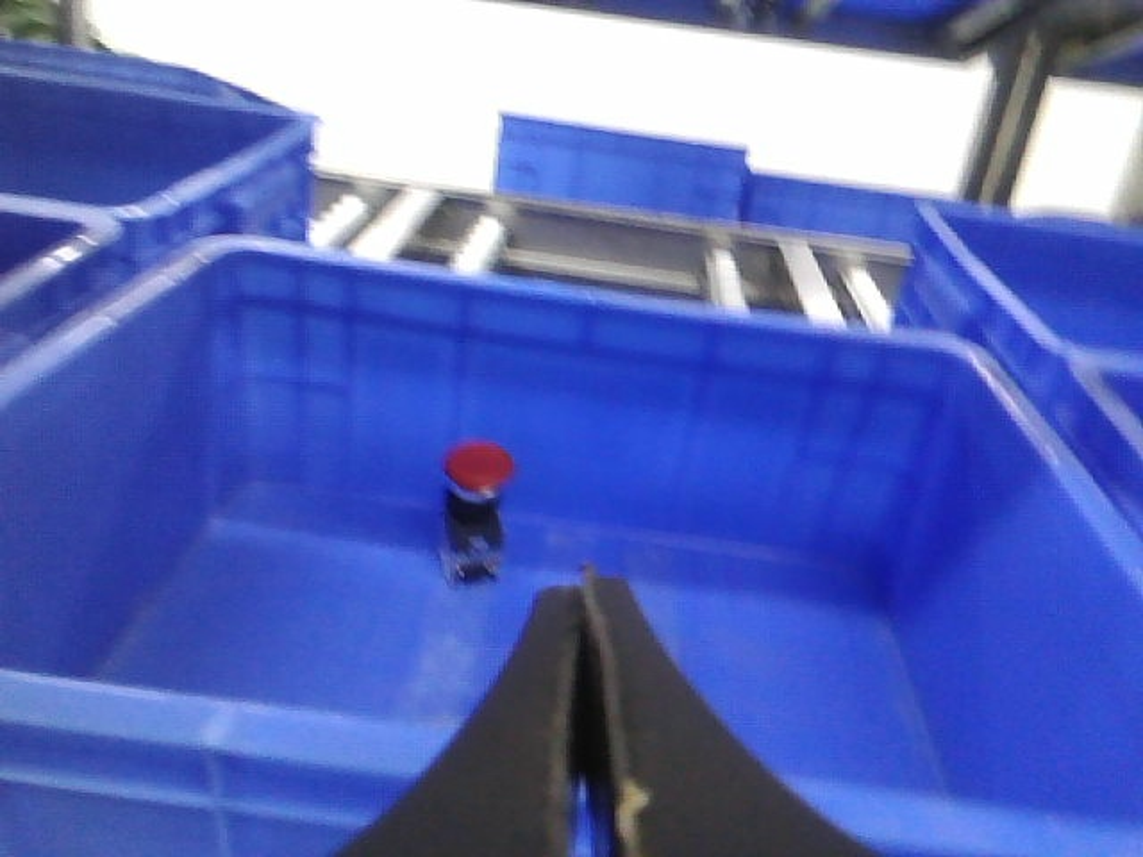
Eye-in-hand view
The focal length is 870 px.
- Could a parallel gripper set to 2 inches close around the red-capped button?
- yes
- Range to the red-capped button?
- 18 inches
